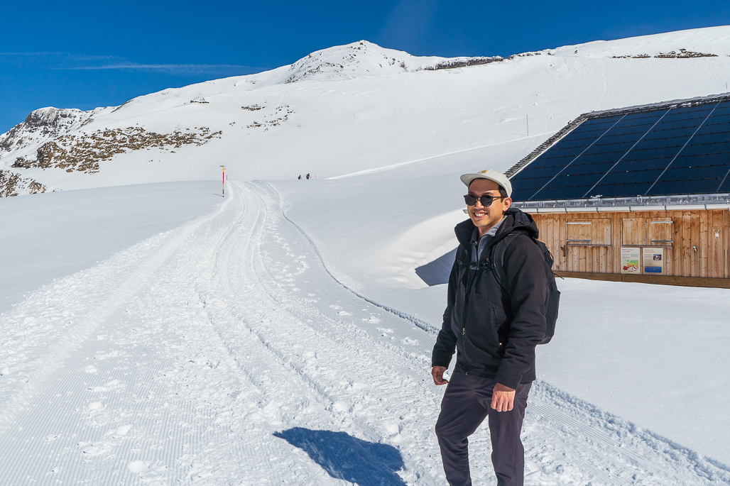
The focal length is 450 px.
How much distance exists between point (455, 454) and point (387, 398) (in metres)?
1.75

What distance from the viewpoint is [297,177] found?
35250 millimetres

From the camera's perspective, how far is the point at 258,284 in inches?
349

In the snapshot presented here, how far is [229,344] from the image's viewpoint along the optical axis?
18.5ft

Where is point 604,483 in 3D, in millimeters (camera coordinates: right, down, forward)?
(1600, 1608, 2998)

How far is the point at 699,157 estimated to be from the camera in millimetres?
9859

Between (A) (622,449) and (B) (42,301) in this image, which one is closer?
(A) (622,449)

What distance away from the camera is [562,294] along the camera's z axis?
8.82 metres

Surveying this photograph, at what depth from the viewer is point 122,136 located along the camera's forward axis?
46844mm

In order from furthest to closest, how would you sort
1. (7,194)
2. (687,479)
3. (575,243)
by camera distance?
(7,194), (575,243), (687,479)

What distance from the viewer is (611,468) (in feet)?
10.4

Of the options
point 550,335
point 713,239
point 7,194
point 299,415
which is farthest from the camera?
point 7,194

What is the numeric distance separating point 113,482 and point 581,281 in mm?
9913

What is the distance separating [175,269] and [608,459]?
8760mm

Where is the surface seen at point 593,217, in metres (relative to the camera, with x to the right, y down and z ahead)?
(5.44, -0.61, 10.70)

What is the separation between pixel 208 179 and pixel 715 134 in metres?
32.3

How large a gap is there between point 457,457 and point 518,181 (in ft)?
34.6

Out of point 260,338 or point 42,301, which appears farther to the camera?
point 42,301

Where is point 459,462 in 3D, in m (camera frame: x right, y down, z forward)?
(0.54, 1.25, 2.56)

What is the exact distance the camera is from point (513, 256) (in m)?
2.15

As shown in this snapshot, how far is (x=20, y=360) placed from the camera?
496 centimetres

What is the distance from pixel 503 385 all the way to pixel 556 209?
9323 millimetres

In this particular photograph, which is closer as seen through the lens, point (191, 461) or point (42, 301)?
point (191, 461)
